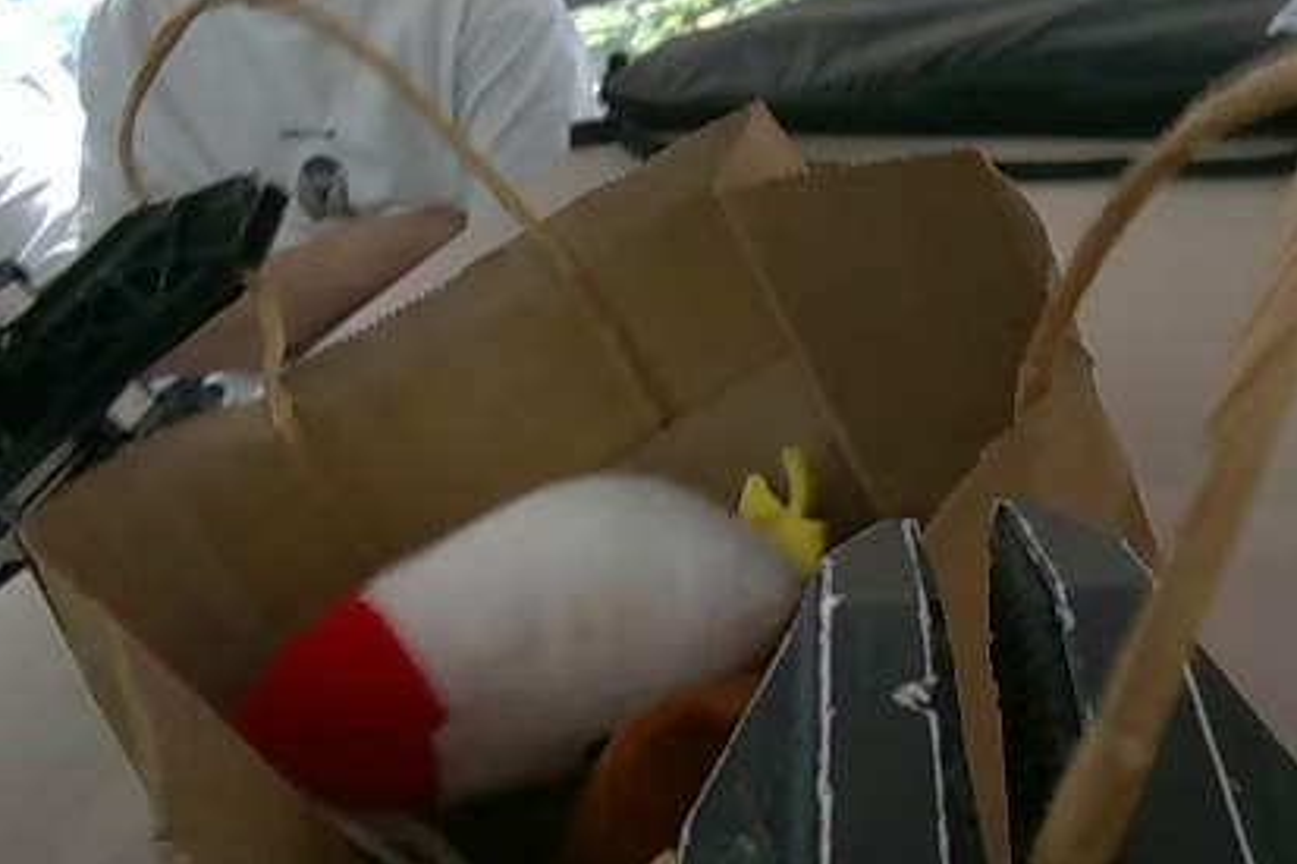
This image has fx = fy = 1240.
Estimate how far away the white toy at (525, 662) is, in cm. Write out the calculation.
True size ≈ 6.1 cm
Edge pixels: (453, 535), (581, 759)
Size in pixels = √((581 - 453)² + (759 - 535)²) = 258 px
Distance from the camera = focal length × true size / size in pixels = 1240 × 6.1 / 258 = 29.3 cm
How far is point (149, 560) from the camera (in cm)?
28.1
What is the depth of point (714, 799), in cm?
6.6
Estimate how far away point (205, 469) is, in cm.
29.2
